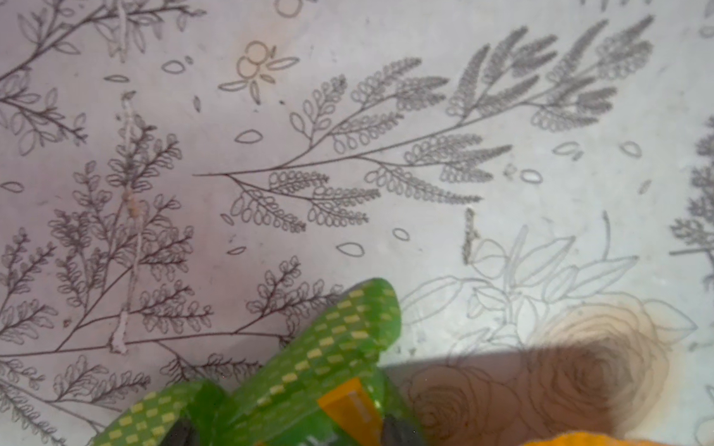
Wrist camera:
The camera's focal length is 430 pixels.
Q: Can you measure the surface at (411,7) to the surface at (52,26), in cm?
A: 8.2 cm
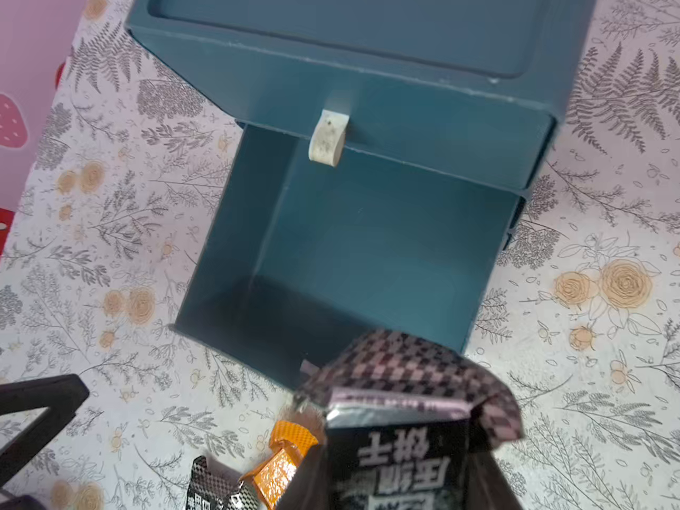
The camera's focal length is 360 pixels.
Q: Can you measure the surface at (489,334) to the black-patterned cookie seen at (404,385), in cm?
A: 25.6 cm
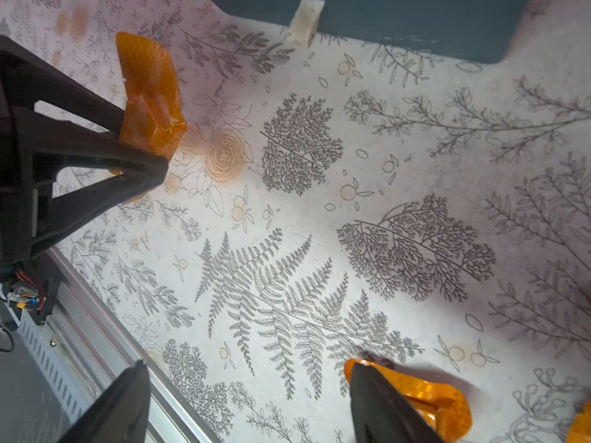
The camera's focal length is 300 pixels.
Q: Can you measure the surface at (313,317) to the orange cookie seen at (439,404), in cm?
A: 7.4 cm
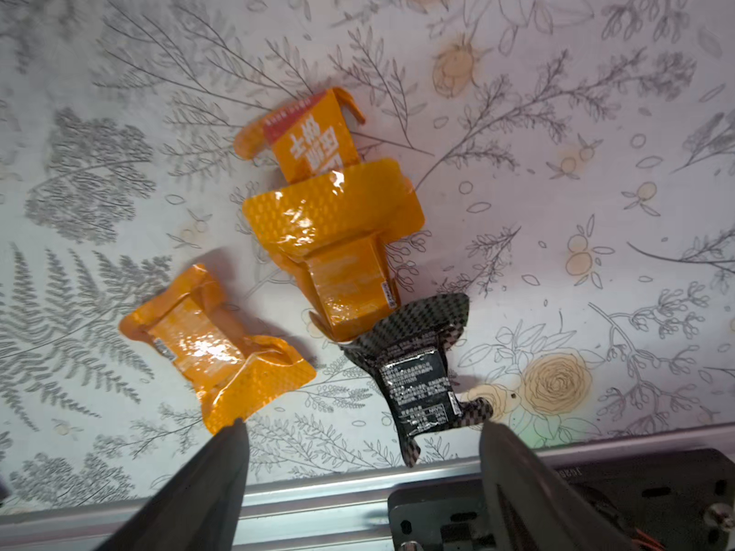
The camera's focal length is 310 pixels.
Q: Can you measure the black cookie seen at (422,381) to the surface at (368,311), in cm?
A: 4.8 cm
